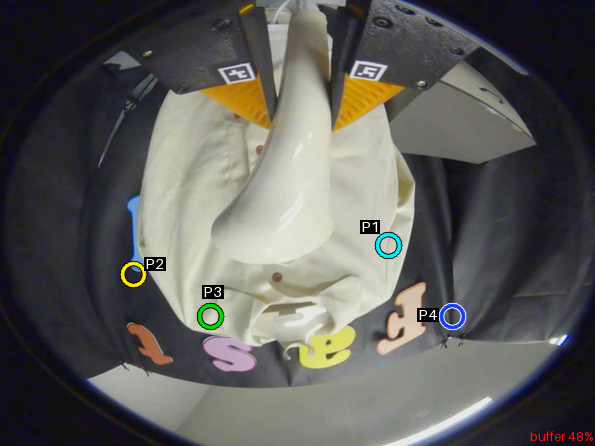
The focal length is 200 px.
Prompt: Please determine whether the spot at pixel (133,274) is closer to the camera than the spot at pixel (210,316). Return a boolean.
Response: False

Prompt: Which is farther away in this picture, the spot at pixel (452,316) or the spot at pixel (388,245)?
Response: The spot at pixel (452,316) is deeper.

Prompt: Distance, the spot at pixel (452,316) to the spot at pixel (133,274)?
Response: roughly 53.3 in

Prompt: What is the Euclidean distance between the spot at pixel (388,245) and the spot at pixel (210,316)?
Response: About 12.4 in, straight-line.

